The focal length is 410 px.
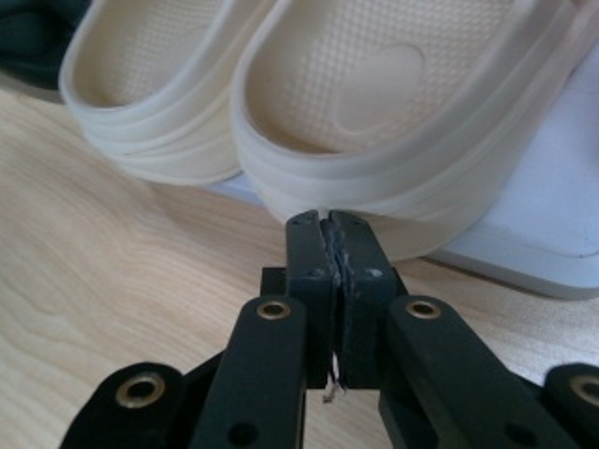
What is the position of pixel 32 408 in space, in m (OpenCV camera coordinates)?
(-0.113, 0.078, 0.169)

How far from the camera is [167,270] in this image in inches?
6.99

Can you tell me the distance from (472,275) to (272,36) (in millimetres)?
104

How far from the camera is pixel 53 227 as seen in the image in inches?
8.26

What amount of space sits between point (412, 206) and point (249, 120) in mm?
51

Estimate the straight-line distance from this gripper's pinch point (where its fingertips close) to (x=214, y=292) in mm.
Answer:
71

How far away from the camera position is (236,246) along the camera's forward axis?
0.172m

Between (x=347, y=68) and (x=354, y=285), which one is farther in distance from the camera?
(x=347, y=68)

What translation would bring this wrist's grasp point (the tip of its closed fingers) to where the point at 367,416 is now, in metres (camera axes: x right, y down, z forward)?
(0.016, 0.056, 0.019)

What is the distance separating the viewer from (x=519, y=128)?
112 millimetres

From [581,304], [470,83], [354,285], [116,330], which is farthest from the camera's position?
[116,330]

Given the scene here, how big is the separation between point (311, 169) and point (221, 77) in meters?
0.057

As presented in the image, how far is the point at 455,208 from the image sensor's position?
0.384ft

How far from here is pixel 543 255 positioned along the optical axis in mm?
125

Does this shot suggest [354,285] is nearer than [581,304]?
Yes

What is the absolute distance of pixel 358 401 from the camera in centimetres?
13.4

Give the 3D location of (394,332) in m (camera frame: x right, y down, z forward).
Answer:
(0.016, 0.018, 0.069)

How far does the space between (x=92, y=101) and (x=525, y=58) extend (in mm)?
142

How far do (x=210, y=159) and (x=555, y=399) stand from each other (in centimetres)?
13.2

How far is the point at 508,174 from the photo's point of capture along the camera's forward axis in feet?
0.440

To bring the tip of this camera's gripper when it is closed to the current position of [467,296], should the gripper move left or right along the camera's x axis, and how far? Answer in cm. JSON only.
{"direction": "right", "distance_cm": 5.0}

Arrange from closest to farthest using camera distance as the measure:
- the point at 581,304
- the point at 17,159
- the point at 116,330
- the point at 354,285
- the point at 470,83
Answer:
the point at 354,285, the point at 470,83, the point at 581,304, the point at 116,330, the point at 17,159

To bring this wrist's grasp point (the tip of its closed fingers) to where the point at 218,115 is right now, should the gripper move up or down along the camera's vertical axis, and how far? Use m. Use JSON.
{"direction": "up", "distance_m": 0.045}

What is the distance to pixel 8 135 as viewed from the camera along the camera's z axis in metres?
0.257

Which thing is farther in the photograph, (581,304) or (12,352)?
(12,352)

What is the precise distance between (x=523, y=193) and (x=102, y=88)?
15.9 centimetres

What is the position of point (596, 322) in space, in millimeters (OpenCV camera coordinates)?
(90, 30, 124)
